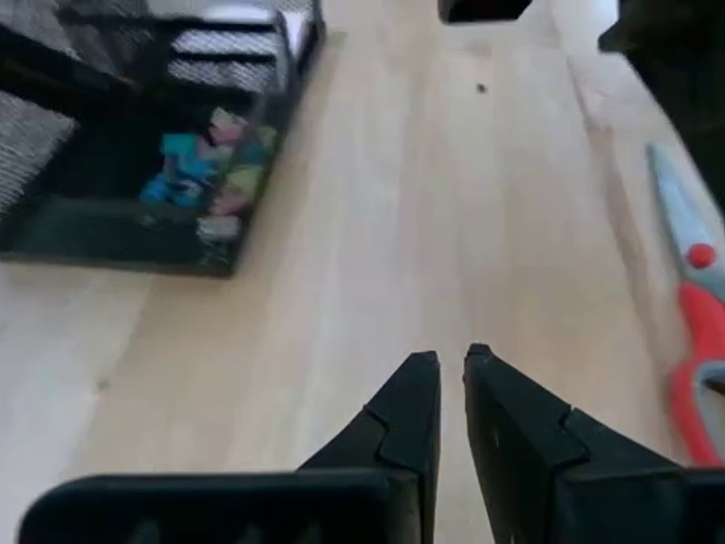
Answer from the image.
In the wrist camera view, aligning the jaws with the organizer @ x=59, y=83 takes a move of six inches left and two inches up.
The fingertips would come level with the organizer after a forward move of five inches.
